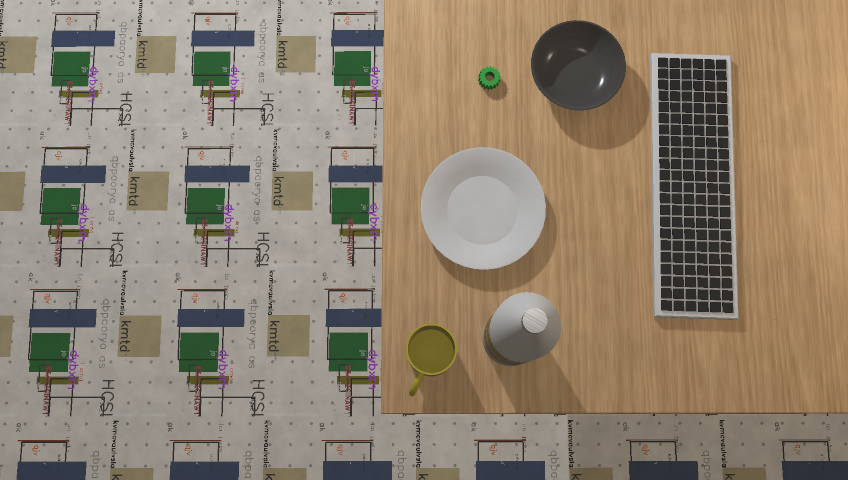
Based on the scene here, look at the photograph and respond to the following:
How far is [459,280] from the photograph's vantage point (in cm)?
137.3

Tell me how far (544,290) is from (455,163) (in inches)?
9.71

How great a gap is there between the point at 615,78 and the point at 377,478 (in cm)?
111.1

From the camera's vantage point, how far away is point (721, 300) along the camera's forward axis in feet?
4.437

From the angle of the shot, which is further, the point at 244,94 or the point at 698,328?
the point at 244,94

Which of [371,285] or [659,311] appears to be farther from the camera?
[371,285]

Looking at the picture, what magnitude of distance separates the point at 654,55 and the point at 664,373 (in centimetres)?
51.6

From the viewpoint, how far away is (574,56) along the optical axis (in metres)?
1.435

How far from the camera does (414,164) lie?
1.407 meters

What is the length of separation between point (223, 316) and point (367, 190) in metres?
0.465

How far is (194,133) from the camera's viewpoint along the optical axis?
2.179 m

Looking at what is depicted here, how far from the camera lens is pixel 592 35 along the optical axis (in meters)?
1.420

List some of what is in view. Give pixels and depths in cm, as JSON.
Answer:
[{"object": "bottle", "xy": [521, 329], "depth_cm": 107.5}, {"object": "plate", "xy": [483, 208], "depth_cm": 138.9}]

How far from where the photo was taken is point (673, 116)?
55.22 inches

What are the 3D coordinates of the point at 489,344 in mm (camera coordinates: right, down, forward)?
(94, 150, 1246)

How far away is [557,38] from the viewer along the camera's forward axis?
4.666ft

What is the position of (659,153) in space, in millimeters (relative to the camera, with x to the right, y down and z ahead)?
(378, -139, 1392)
